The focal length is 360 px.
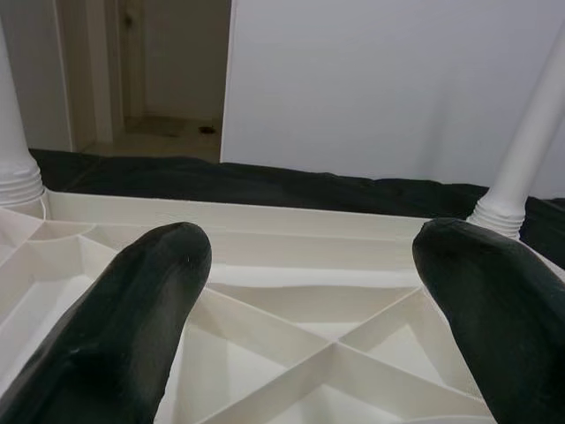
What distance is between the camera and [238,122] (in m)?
0.56

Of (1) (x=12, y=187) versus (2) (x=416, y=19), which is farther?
(2) (x=416, y=19)

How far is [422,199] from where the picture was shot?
0.54m

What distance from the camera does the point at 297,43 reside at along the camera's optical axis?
53.1 centimetres

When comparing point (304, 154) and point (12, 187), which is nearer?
point (12, 187)

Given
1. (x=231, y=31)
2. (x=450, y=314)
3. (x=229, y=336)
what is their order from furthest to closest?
(x=231, y=31) → (x=229, y=336) → (x=450, y=314)

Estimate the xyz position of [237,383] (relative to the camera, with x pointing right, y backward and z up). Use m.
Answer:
(-0.030, -0.217, -0.105)

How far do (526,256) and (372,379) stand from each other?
16.3cm

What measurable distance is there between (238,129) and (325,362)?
16.93 inches

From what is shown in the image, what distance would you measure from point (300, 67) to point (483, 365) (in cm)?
53.1

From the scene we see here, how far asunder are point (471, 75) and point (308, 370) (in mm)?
562

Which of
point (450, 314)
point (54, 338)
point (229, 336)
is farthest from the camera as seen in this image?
point (229, 336)

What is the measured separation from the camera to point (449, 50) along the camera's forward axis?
55.7cm

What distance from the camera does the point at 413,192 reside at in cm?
56.2

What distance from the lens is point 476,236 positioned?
3.13 inches

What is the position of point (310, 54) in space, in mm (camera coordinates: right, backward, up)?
(36, -538, 234)

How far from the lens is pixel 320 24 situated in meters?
0.52

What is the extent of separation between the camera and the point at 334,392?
219 millimetres

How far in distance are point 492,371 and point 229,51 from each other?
544 millimetres

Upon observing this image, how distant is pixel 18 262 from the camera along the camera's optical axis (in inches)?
9.79

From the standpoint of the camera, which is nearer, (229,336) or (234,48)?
(229,336)

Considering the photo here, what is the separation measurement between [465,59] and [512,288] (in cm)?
60.9

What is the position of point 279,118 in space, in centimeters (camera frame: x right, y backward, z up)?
(-1.1, -56.8, 14.4)
